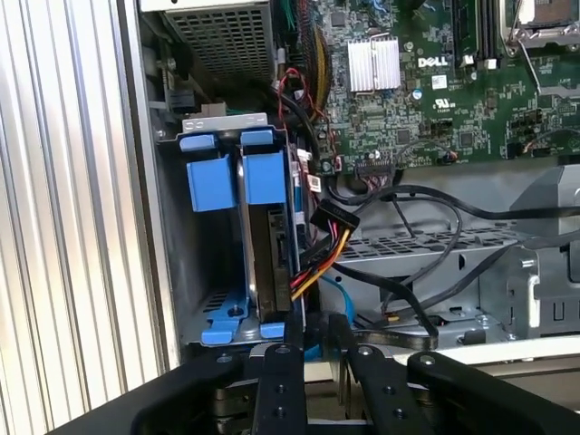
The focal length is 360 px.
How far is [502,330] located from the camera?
221 millimetres

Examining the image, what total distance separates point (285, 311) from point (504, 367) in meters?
0.12

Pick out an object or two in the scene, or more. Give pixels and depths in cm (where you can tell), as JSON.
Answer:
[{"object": "blue drive carriers", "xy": [228, 177], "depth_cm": 18.9}, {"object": "disk wire", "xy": [317, 257]}, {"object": "dark flat plug", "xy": [334, 219], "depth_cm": 18.7}]

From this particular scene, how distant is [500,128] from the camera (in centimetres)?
32.4

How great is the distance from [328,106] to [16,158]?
0.974 feet

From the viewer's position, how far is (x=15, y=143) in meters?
0.33

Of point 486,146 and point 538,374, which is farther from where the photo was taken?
point 486,146

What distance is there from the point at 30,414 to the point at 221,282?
0.26m

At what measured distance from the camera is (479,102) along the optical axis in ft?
1.05

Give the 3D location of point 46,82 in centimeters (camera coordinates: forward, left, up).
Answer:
(32.9, 22.7, 13.0)

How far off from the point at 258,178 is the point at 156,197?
0.05 meters

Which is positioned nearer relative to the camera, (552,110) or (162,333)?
(162,333)

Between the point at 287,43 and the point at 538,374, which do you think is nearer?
the point at 538,374

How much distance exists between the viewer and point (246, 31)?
0.20 metres

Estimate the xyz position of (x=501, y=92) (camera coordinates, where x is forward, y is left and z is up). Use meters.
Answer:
(0.320, -0.190, 0.117)

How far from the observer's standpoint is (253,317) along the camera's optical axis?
22.5 cm

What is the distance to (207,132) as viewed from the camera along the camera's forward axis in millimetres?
187

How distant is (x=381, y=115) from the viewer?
0.32 m
